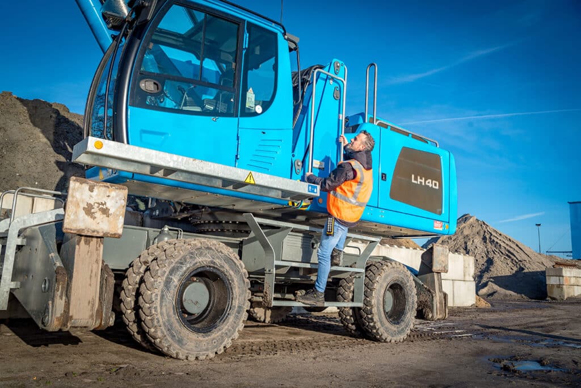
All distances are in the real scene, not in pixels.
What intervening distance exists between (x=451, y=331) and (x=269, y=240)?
187 inches

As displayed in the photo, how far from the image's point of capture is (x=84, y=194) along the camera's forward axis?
4.34 metres

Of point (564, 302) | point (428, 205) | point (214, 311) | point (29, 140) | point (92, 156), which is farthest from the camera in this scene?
point (564, 302)

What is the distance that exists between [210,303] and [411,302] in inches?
131

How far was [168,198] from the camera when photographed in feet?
18.1

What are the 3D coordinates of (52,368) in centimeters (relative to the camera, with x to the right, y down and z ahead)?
(-205, 150, 434)

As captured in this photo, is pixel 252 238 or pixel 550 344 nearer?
pixel 252 238

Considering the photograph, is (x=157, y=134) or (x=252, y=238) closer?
(x=157, y=134)

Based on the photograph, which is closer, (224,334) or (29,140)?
(224,334)

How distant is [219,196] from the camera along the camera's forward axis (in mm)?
5406

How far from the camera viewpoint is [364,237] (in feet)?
22.9

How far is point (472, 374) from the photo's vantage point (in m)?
5.16

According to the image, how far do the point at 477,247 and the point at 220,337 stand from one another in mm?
28610

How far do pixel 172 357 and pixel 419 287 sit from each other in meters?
4.75

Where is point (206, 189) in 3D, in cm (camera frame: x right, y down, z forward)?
(-86, -5, 516)

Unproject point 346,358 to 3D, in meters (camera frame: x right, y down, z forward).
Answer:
(0.64, 1.87, 5.73)

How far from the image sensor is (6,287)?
15.3ft

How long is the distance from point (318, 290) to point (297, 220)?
110 centimetres

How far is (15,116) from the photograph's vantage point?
14266 millimetres

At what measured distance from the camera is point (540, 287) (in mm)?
25047

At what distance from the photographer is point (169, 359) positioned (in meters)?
4.87

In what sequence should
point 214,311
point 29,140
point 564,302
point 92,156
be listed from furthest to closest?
1. point 564,302
2. point 29,140
3. point 214,311
4. point 92,156

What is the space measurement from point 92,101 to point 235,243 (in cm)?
229
